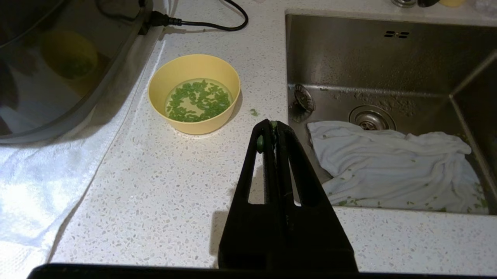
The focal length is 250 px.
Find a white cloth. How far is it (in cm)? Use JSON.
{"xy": [388, 162], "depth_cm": 47.3}
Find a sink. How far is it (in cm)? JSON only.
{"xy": [388, 62], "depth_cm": 52.1}
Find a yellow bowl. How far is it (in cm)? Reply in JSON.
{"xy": [194, 93], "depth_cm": 35.8}
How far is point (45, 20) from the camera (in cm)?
23.1
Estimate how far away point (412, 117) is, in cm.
54.6
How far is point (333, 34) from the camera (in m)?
0.489
